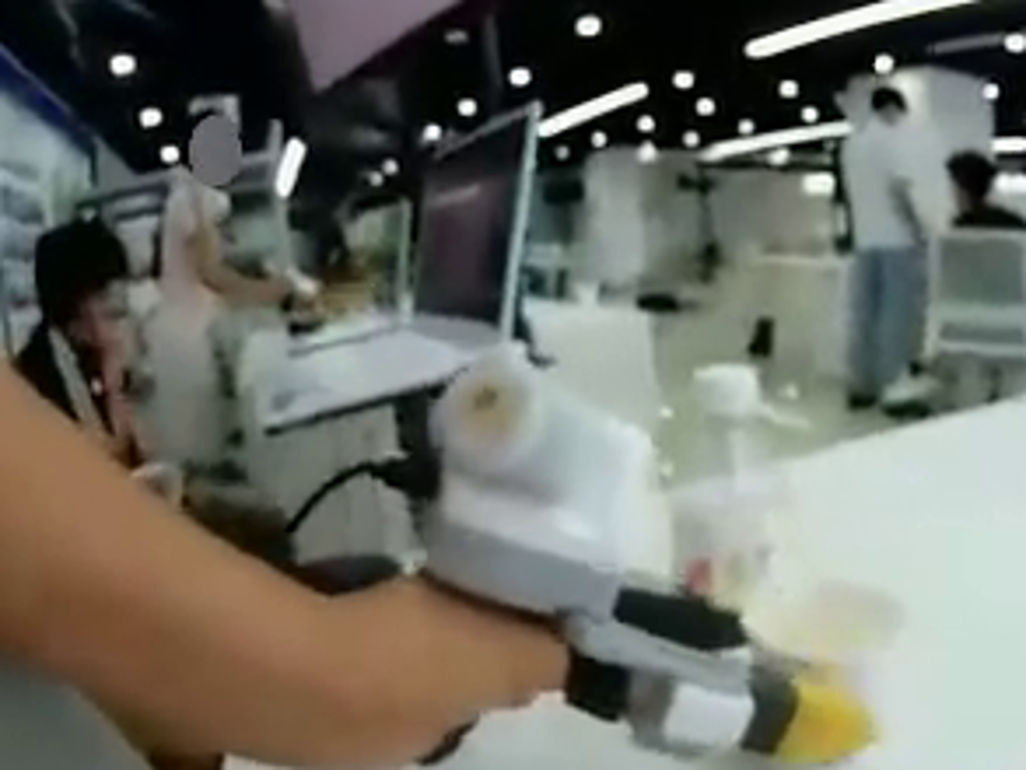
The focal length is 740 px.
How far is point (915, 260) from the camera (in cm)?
325.0
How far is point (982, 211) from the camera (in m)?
2.609
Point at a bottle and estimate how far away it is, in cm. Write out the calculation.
Location: (730, 509)
Endpoints: (677, 488), (782, 488)
Span in pixels = 782 - 677 = 105 px
Physical span ~ 5.3 cm
Depth = focal length * physical span / span in pixels = 740 * 5.3 / 105 = 37.4 cm
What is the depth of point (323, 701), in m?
0.212
